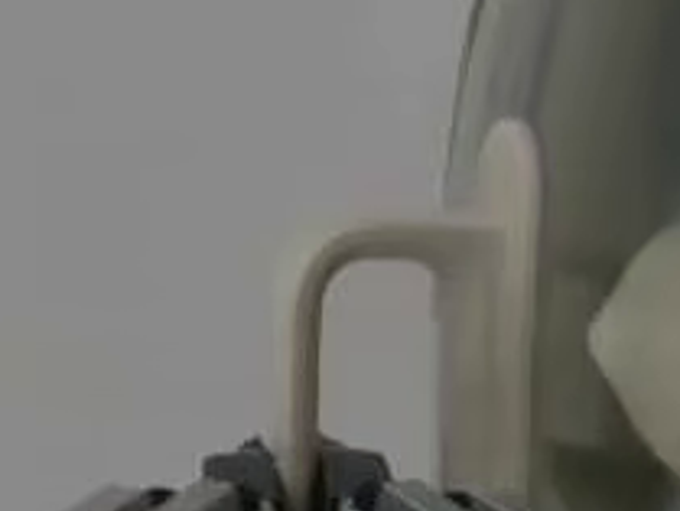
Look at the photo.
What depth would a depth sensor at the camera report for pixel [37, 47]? 49.8 centimeters
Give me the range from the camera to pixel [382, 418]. 54.2 centimeters
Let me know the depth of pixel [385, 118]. 52.1 centimeters
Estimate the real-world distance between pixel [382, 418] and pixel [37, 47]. 24.8 centimeters
